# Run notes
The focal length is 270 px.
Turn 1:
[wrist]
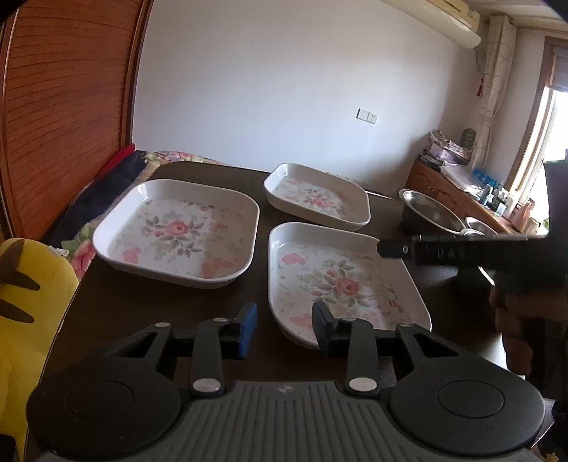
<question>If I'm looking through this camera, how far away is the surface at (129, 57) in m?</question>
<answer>0.67 m</answer>
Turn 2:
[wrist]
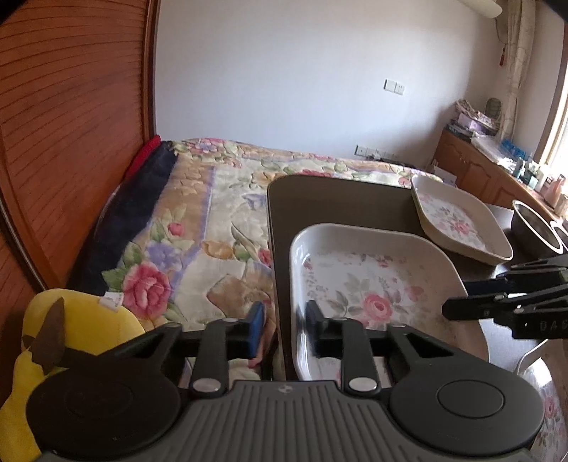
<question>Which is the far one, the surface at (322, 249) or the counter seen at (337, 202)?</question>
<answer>the counter seen at (337, 202)</answer>
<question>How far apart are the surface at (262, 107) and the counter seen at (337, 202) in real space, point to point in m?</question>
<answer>1.66 m</answer>
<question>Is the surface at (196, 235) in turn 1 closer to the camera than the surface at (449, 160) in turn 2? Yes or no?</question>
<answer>yes</answer>
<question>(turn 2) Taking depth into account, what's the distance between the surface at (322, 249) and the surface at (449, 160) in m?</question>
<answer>2.07 m</answer>
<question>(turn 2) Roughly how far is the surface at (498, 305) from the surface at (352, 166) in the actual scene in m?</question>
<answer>1.14 m</answer>
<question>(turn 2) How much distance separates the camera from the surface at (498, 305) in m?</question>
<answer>0.12 m</answer>
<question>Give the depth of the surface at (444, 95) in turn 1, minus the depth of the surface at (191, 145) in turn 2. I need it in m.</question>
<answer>0.65 m</answer>
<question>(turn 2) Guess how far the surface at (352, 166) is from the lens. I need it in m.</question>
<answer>1.17 m</answer>
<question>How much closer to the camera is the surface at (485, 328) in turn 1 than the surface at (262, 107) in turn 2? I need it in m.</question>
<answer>1.40 m</answer>
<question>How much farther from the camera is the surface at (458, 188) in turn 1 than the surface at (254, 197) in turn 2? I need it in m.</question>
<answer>0.65 m</answer>
